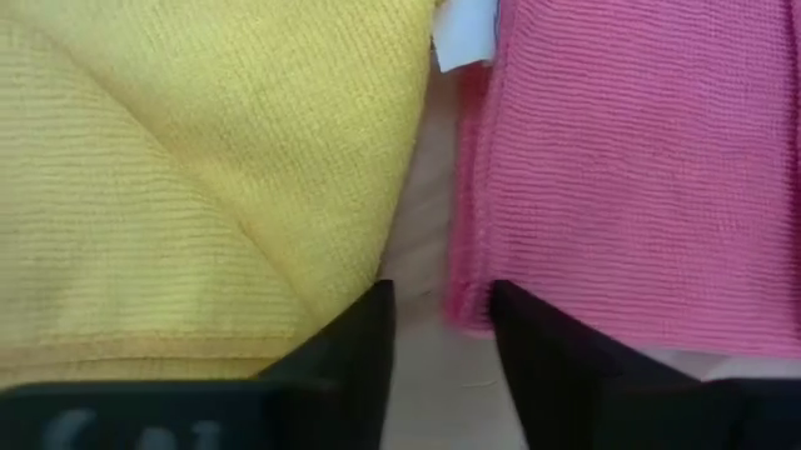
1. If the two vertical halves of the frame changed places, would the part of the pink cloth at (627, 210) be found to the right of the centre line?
no
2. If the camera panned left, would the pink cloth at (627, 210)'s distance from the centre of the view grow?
yes
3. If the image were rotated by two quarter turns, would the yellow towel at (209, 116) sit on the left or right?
right
